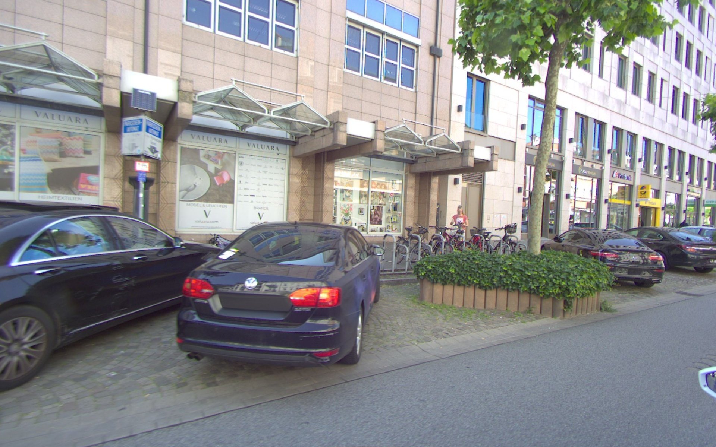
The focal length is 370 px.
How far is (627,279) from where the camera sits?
1033 cm

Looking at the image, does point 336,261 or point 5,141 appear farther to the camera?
point 5,141

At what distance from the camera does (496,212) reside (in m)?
19.4

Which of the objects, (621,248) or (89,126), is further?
(89,126)

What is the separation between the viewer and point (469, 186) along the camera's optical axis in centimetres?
1848

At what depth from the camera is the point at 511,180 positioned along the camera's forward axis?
785 inches

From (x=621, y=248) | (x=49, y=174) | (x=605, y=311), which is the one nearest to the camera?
(x=605, y=311)

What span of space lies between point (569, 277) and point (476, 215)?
42.5 ft

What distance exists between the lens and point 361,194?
51.3 ft

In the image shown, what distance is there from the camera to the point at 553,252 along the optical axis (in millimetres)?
7989

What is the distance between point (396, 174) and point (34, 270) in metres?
14.2

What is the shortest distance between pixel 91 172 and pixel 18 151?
1.53 metres

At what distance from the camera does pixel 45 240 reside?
11.6 ft

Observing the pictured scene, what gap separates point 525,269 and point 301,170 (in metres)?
9.73

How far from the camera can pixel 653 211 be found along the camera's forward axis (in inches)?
1210

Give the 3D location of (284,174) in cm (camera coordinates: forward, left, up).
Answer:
(1308, 271, 178)

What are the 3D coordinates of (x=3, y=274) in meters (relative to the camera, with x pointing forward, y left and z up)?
(3.08, 3.00, -0.39)

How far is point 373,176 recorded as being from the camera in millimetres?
15963

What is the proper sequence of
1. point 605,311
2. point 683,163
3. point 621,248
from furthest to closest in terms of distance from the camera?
point 683,163
point 621,248
point 605,311

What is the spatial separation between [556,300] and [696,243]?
9860mm

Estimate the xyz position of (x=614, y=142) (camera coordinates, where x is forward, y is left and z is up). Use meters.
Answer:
(26.79, -18.50, 5.92)

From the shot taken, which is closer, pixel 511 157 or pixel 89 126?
pixel 89 126

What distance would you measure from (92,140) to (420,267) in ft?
31.5
